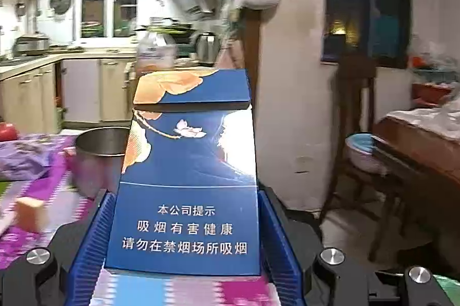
To grasp the blue carton, the gripper must open about 5.1 cm.
The photo places the blue carton at a depth of 11.5 cm.
